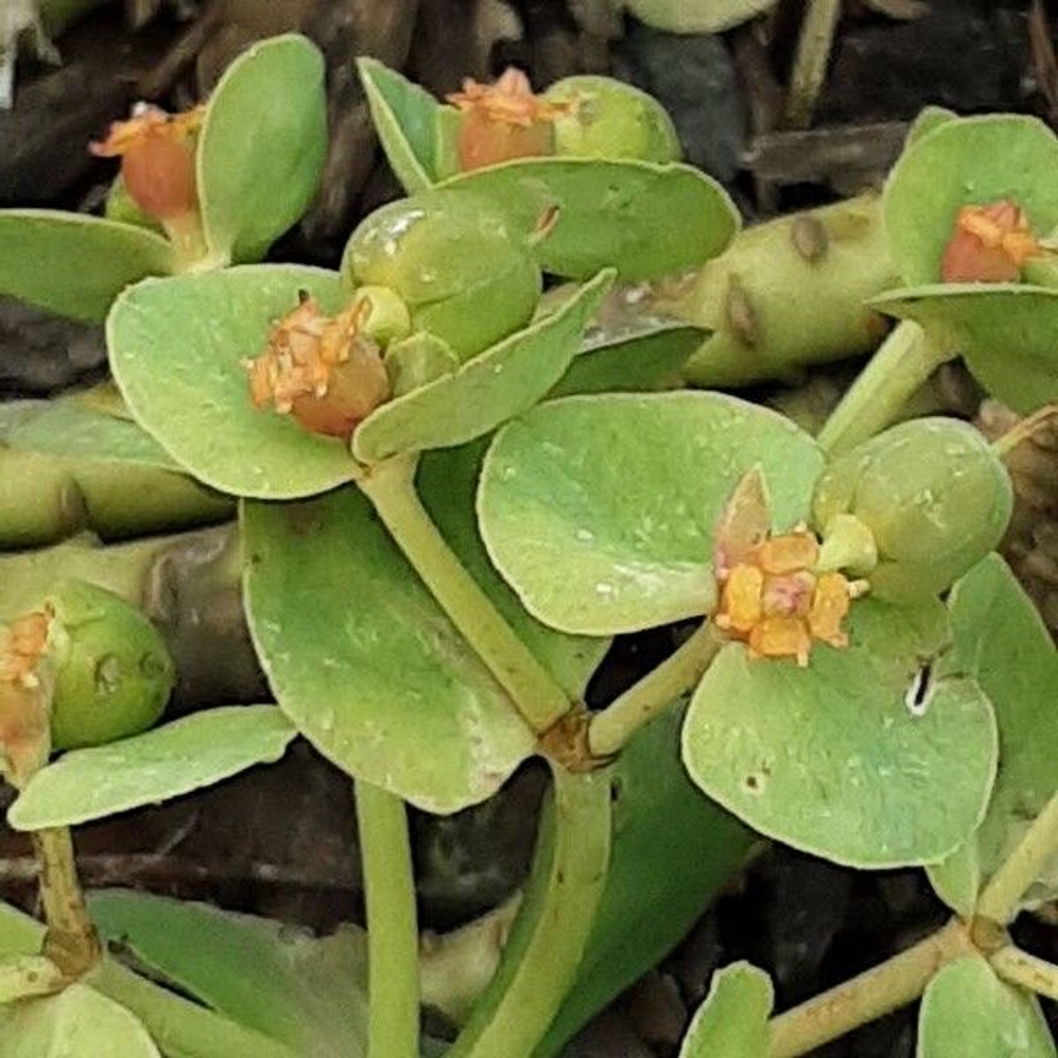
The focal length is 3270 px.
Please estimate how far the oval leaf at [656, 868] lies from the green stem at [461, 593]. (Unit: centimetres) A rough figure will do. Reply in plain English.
That's roughly 2 cm.
